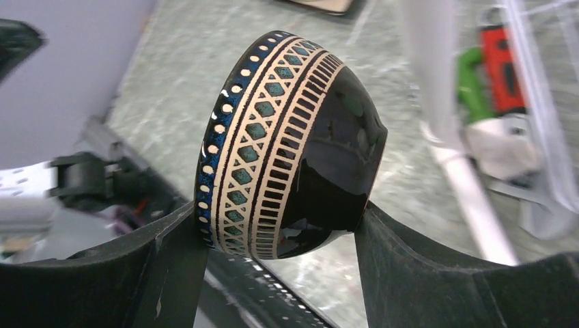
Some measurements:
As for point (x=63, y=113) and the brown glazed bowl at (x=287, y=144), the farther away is point (x=63, y=113).
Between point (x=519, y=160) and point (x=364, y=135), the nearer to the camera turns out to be point (x=364, y=135).
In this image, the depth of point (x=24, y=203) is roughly 0.44 m.
